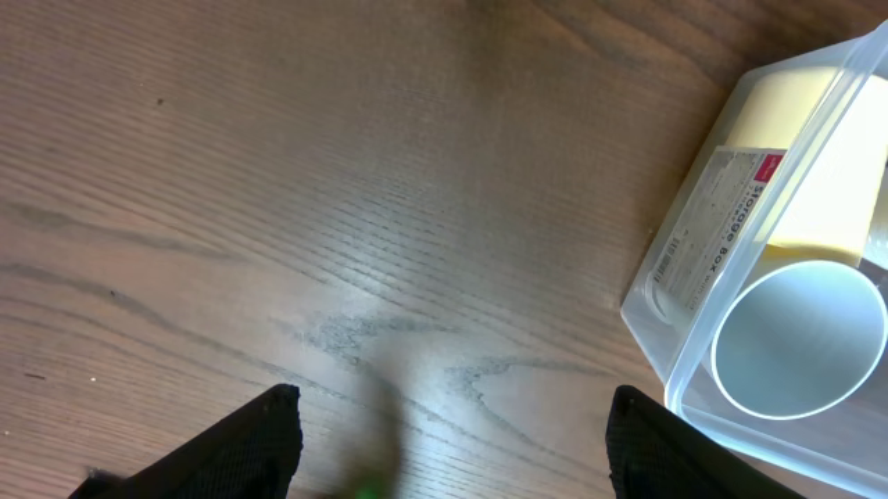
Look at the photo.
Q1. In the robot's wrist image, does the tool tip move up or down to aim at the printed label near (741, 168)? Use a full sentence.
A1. To point straight at the printed label, the robot's hand shifts in its camera picture up.

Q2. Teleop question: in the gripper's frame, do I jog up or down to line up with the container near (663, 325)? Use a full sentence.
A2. In the gripper's frame, pointing straight at the container near (663, 325) requires the gripper to move down.

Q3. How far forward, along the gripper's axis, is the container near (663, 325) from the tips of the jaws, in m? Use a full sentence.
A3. The fingertips would draw even with the container after a forward move of 0.113 m.

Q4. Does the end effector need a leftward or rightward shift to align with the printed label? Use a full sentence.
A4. To reach the printed label, the hand has to go right.

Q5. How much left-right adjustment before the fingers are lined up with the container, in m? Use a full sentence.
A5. For the fingers to line up with the container, the hand should shift 0.108 m to the right.

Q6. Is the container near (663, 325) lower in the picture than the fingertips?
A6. No.

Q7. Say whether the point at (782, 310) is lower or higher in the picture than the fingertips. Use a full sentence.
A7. The point at (782, 310) is higher in the picture.

